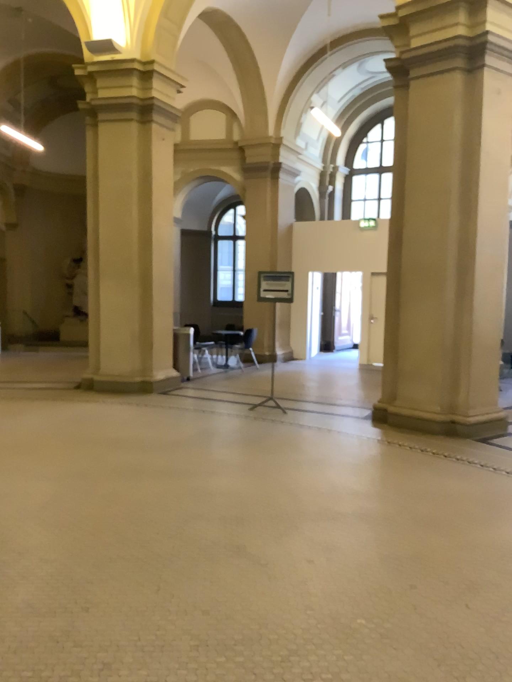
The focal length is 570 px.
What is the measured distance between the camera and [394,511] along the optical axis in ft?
13.4

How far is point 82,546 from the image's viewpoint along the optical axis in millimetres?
3432

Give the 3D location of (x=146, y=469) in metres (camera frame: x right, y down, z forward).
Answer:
(-0.91, 1.14, 4.82)

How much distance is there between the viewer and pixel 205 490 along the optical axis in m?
4.39

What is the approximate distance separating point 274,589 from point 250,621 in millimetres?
312

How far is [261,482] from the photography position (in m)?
4.60

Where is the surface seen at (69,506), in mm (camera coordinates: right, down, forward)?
(-1301, 1211, 4020)

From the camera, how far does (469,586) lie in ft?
10.1

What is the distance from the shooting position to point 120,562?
325cm

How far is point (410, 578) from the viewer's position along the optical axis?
3.15m

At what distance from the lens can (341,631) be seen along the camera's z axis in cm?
265

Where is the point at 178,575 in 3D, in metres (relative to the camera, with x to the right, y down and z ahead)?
(-0.41, 1.32, 3.12)

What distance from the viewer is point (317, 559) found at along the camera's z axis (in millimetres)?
3336

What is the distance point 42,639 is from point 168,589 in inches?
25.9
